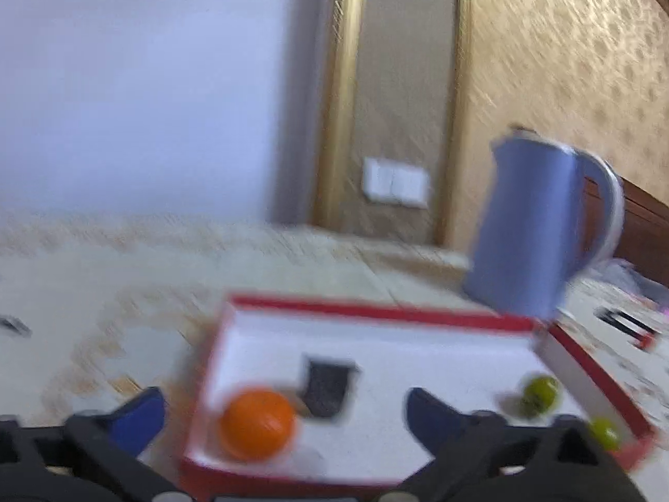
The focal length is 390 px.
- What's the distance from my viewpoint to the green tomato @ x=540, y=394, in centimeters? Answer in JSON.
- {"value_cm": 22.9}
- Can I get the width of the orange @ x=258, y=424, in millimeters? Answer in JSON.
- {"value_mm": 41}
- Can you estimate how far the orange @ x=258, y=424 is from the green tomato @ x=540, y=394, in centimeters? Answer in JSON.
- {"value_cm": 20.2}
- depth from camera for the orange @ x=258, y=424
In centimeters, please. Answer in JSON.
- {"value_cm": 18.1}
